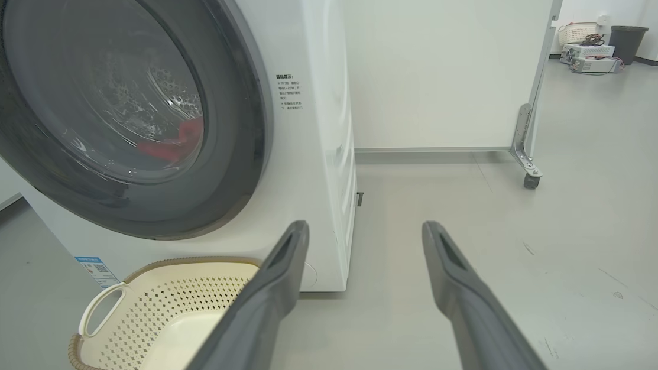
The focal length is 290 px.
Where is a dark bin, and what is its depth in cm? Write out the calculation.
Location: (628, 42)
Edge pixels: (611, 34), (638, 47)
Apparent size = sqrt((638 - 611)**2 + (47 - 34)**2) = 30 px
Physical size ~ 20.8 cm
Distance = focal length * physical size / apparent size = 290 * 20.8 / 30 = 201.1 cm
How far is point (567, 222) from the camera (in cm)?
74.7
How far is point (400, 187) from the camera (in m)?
0.926
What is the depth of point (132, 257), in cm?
54.9
